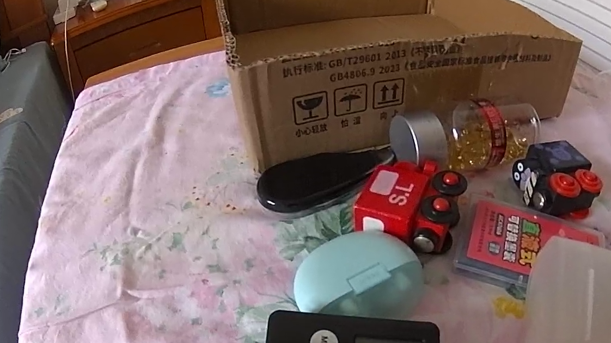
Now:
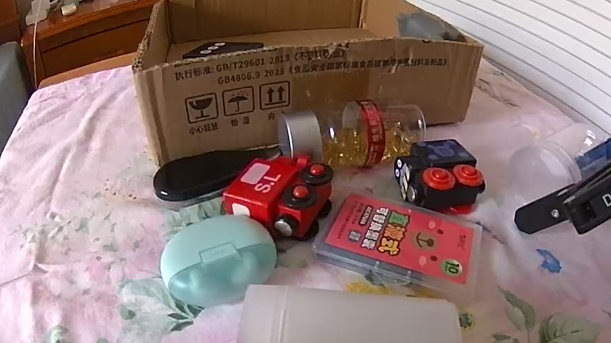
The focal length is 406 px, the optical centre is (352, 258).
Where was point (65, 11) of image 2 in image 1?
[94, 7]
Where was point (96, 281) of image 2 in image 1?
[207, 308]
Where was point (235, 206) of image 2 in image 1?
[367, 220]
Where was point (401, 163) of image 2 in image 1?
[523, 167]
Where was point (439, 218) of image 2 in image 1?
[565, 225]
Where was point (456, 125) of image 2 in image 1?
[553, 120]
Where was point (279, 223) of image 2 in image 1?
[419, 238]
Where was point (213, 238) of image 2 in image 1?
[356, 259]
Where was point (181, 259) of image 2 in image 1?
[322, 285]
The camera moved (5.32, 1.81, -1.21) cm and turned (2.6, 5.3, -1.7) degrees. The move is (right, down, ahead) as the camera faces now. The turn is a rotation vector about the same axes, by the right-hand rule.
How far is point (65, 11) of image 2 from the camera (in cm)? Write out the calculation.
In image 1: (94, 7)
Lens distortion: too large to triangulate
Estimated depth ≈ 75.3 cm
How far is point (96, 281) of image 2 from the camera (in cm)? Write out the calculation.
In image 1: (207, 308)
Lens distortion: too large to triangulate
Estimated depth ≈ 19.1 cm
